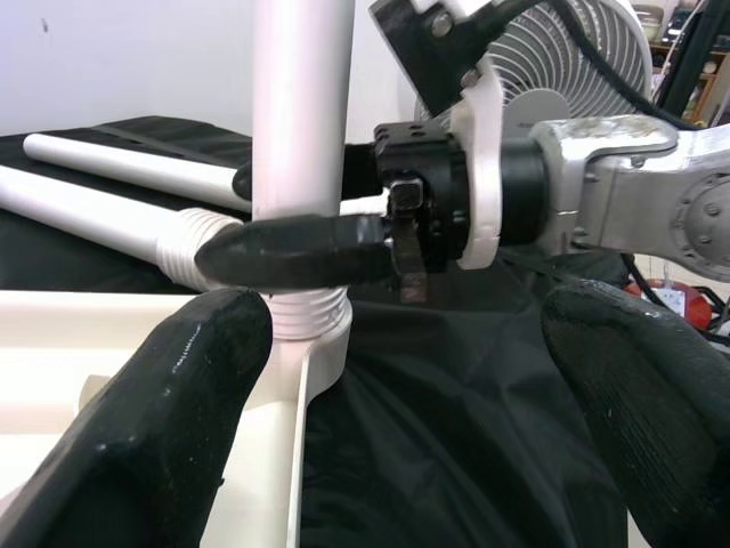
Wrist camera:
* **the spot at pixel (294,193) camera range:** 0.182 m
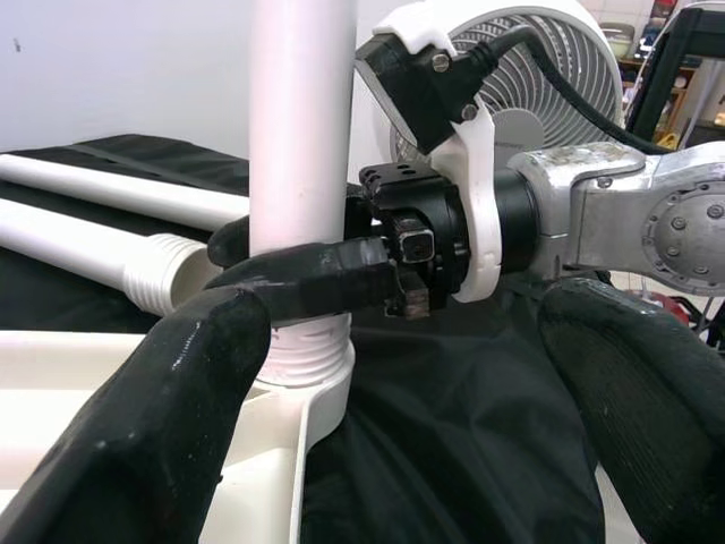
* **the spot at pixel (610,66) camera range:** 0.438 m
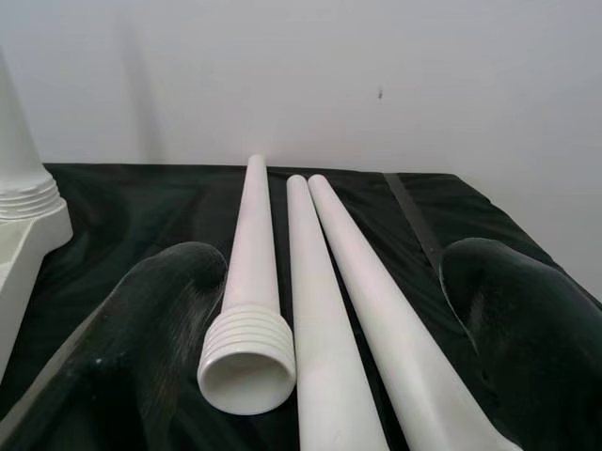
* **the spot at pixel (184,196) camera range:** 0.484 m
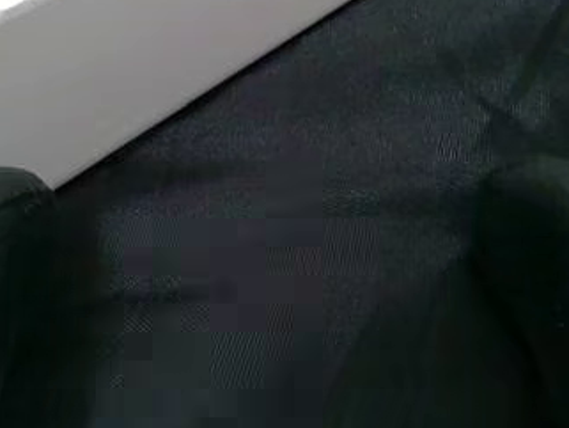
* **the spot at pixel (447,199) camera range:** 0.107 m
